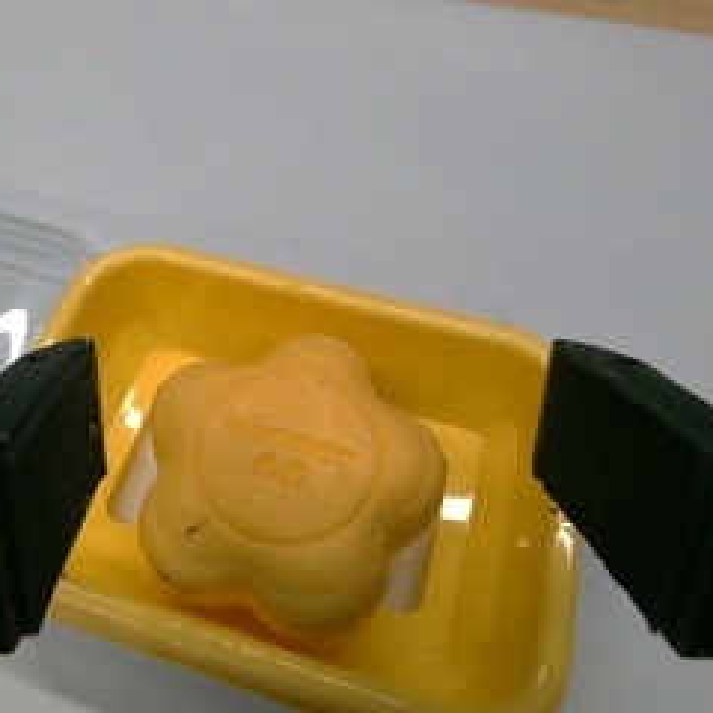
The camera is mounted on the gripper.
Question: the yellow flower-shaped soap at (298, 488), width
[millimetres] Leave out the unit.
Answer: 58

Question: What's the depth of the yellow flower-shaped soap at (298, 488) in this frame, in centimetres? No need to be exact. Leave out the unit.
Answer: 13

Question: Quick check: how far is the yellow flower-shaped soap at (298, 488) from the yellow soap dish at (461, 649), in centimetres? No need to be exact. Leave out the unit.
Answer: 6

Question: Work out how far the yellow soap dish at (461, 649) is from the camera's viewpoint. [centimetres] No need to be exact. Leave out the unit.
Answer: 14

